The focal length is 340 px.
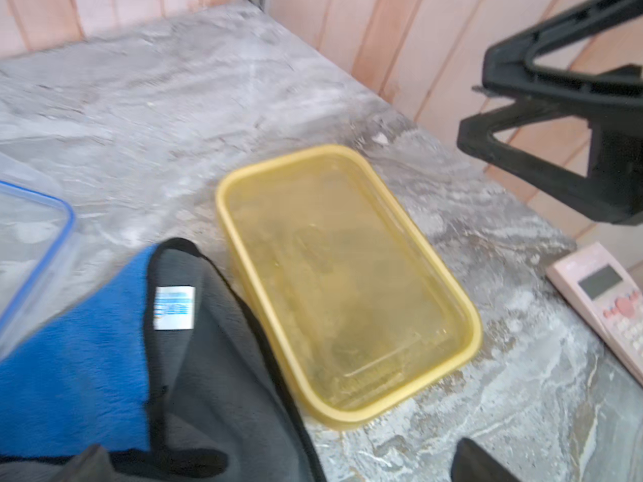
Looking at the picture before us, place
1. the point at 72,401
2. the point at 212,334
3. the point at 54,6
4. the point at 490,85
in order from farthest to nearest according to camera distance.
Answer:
1. the point at 54,6
2. the point at 212,334
3. the point at 72,401
4. the point at 490,85

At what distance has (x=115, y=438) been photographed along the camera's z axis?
0.537 ft

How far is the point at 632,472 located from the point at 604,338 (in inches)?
3.97

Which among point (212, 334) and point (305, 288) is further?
point (305, 288)

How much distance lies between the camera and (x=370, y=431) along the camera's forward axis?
23.2 cm

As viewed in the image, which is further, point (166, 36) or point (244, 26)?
point (244, 26)

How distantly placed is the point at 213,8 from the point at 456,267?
466mm

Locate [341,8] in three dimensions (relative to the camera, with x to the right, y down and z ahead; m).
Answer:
(0.024, -0.304, 0.505)

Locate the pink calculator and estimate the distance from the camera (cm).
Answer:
[637,331], 33.8 cm

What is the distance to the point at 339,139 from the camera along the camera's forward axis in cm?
40.1

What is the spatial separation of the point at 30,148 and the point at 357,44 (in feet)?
1.41

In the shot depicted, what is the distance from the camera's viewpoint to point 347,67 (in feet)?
1.78

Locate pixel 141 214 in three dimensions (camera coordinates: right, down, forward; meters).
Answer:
(-0.152, -0.020, 0.273)

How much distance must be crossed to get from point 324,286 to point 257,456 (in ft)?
0.43

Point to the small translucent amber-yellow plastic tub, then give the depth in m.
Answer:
(342, 278), 0.295 m

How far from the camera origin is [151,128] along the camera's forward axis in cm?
33.1

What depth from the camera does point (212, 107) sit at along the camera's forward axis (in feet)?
1.22

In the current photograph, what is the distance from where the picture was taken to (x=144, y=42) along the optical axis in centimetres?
40.5

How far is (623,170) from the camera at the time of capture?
0.557 feet
